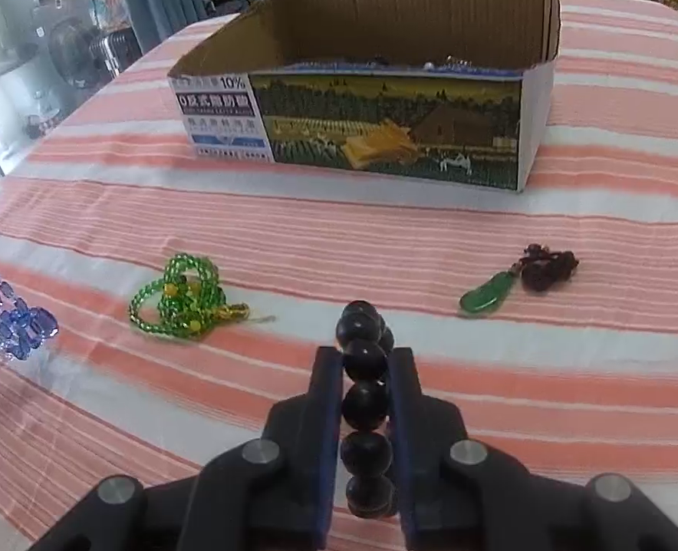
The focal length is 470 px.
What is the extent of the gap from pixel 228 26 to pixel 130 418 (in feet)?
1.197

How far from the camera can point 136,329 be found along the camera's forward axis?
0.268 metres

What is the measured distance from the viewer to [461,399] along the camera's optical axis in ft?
0.671

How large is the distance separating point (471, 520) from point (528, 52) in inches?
17.28

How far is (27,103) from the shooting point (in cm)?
246.4

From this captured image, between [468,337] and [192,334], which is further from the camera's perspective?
[192,334]

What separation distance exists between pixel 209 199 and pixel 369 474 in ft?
0.924

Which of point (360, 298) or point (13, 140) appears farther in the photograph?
point (13, 140)

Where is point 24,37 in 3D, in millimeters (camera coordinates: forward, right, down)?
(2250, -2071, -1465)

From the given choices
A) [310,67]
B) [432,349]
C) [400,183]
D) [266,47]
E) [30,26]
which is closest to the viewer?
[432,349]

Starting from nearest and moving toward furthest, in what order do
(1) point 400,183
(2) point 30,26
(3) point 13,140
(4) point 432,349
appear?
(4) point 432,349, (1) point 400,183, (2) point 30,26, (3) point 13,140

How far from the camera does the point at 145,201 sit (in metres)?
0.364

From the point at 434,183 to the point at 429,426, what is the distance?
25.1 centimetres

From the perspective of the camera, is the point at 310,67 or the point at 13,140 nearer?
the point at 310,67

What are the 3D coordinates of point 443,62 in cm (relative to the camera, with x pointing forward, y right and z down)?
(43.1, 10.5, -21.3)

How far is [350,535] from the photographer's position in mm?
170

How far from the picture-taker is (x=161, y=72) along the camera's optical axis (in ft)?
1.949

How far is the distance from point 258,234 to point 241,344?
88 mm

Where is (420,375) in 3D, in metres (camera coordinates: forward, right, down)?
(0.217, 0.038, 0.048)

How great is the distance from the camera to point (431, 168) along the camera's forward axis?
30.6 centimetres

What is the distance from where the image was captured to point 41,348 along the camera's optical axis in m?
0.268

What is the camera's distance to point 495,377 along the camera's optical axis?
0.208 metres

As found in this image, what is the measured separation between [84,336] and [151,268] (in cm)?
6.6
